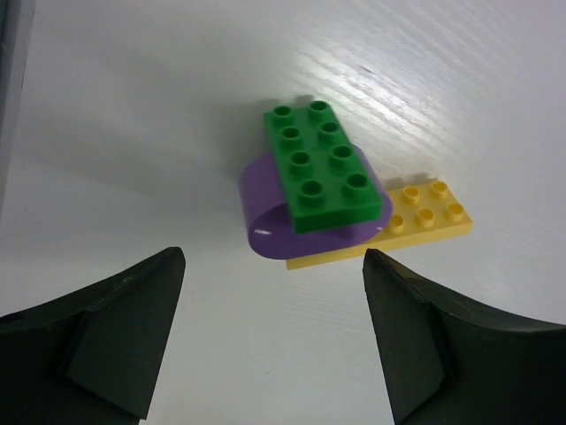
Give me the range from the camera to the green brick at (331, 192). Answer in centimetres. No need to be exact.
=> 12 centimeters
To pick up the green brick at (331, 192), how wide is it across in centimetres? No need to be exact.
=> 3 centimeters
